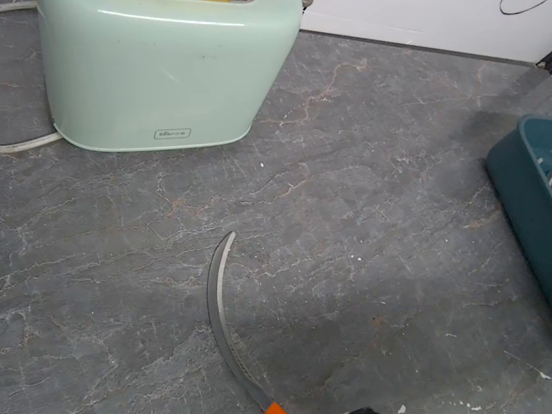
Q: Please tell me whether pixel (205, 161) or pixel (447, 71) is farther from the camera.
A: It's pixel (447, 71).
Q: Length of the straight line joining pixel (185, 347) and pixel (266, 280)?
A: I get 11.0 centimetres.
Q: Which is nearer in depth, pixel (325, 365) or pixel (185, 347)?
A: Pixel (185, 347) is nearer.
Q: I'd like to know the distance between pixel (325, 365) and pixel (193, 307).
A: I get 14.5 centimetres.
